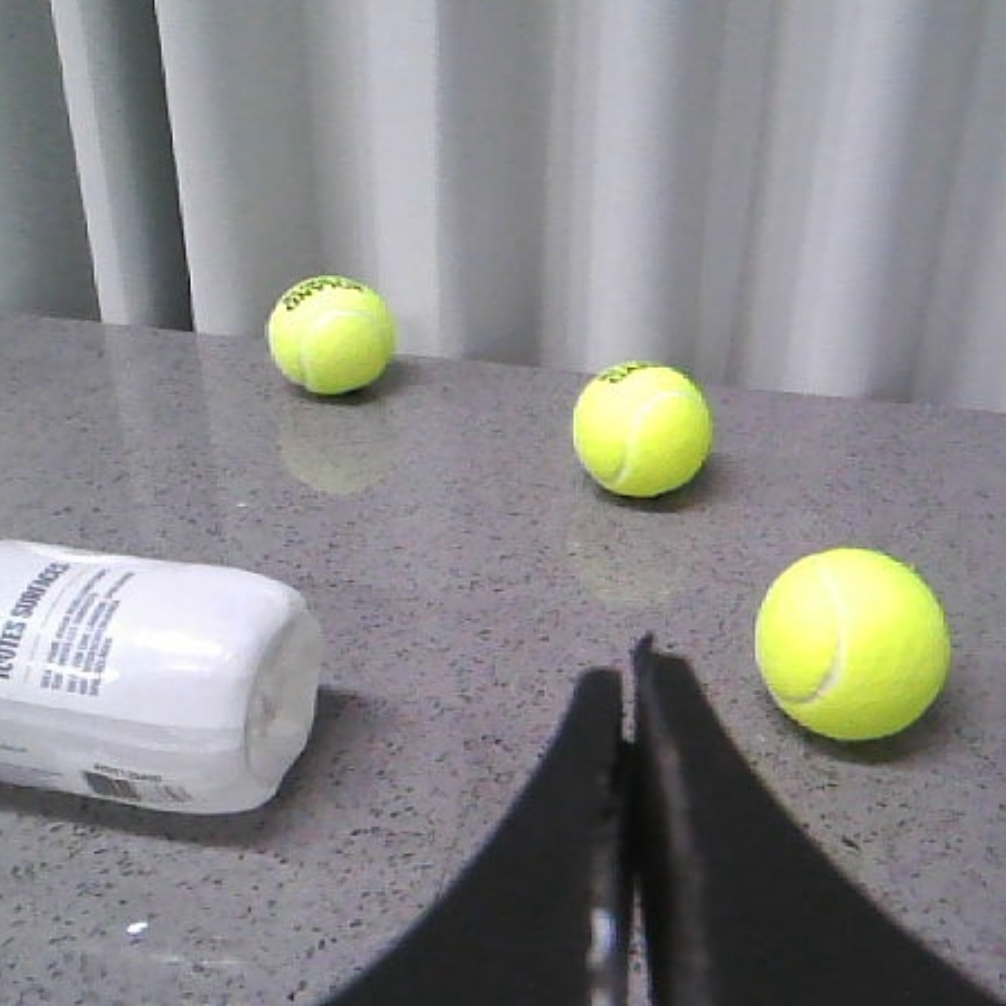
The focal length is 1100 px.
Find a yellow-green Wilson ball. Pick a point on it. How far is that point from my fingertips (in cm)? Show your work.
Where the fingertips would meet: at (644, 745), depth ≈ 11.7 cm
Yellow-green Wilson ball: at (854, 646), depth ≈ 36.5 cm
Ahead = object depth - fingertip depth = 36.5 - 11.7 = 24.8 cm
Right of the fingertips ≈ 7.6 cm
Down from the fingertips ≈ 3.5 cm
Straight-line distance = √(ahead² + right² + down²) = √(24.8² + 7.6² + 3.5²) = 26.2 cm
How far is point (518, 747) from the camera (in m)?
0.38
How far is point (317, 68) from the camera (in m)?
0.66
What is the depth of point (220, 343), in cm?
70.5
